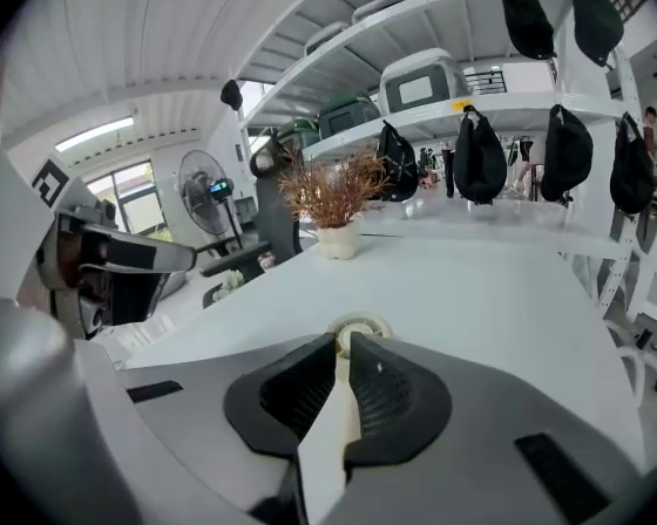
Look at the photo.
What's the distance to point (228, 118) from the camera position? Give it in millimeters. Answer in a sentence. Looking through the camera, point (228, 118) is about 3239 mm away.
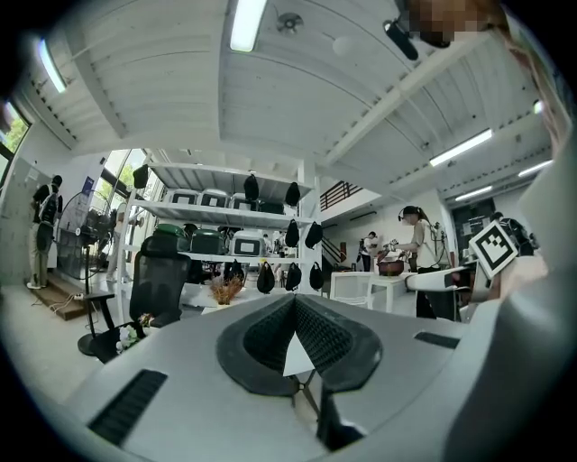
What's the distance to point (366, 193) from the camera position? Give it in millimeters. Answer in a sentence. Looking through the camera, point (366, 193) is about 3697 mm away.
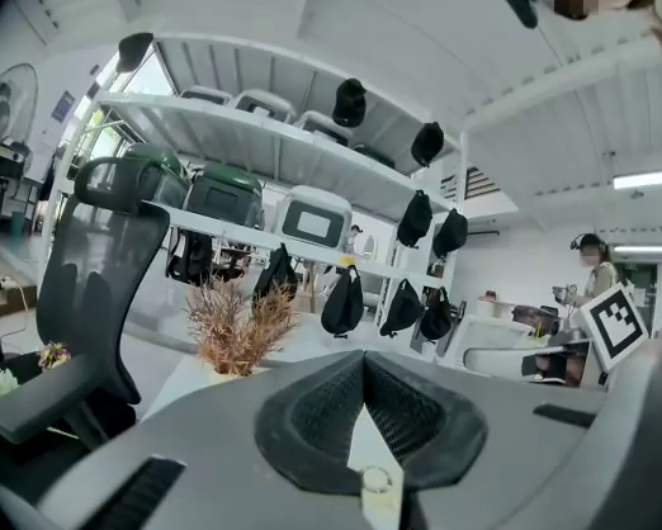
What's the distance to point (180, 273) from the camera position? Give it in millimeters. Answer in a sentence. Looking through the camera, point (180, 273) is about 1238 mm away.
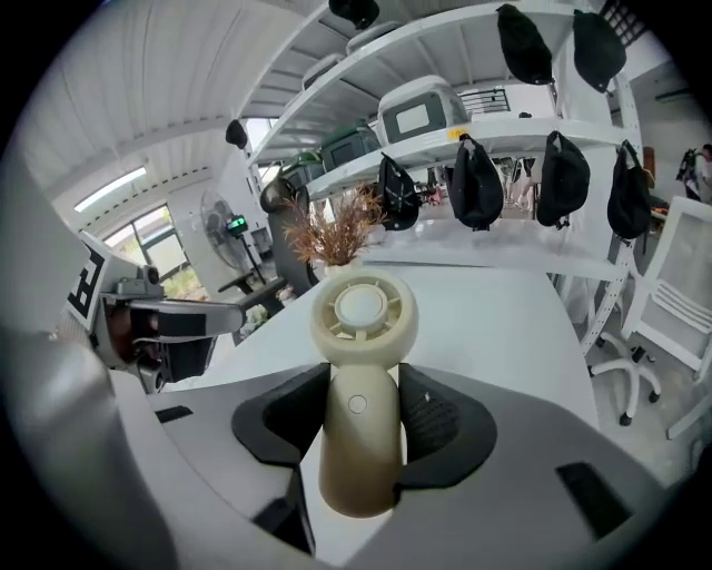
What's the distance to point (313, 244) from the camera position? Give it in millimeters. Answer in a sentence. Looking through the camera, point (313, 244) is about 378 mm away.
